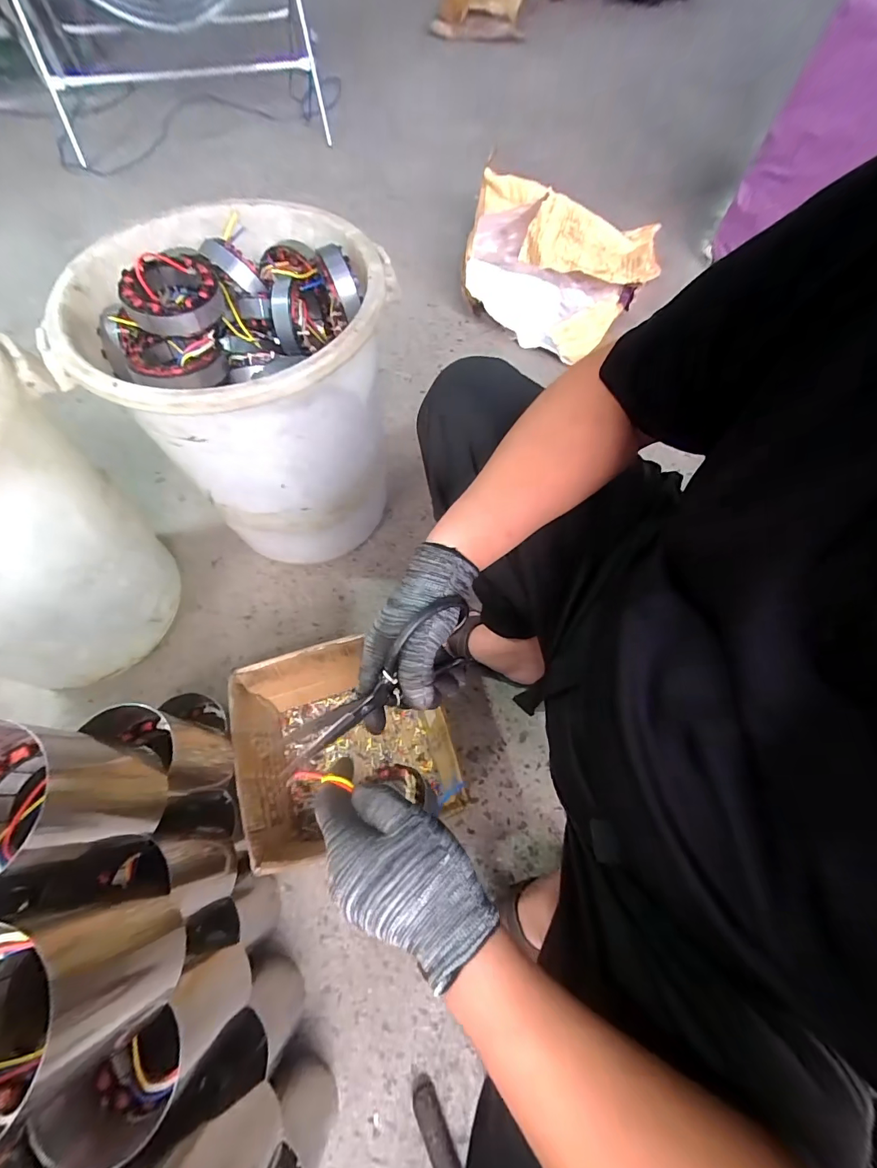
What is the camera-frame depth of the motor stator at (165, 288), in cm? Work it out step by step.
Edges: (118, 294), (223, 294)
Physical size across the line of sight ≈ 13.5 cm
Apparent size = 223 − 118 = 105 px
Focal length ≈ 440 px
Depth = focal length × physical size / apparent size = 440 × 13.5 / 105 = 56.6 cm
